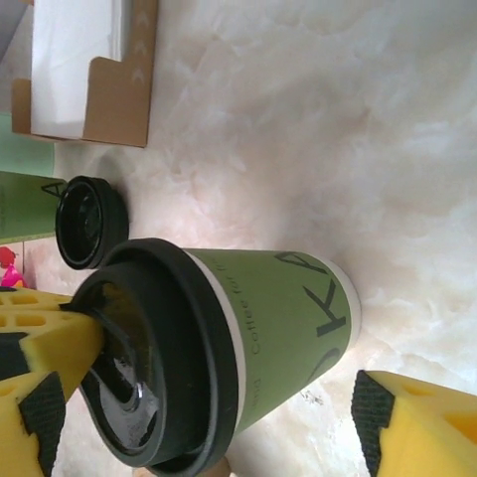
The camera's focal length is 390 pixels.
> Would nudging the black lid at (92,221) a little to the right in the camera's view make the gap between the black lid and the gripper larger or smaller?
Smaller.
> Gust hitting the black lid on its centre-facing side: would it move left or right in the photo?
Left.
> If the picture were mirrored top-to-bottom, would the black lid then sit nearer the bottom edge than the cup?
Yes.
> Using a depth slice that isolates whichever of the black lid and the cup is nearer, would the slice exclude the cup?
No.
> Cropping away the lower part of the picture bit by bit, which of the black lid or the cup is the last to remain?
The black lid.
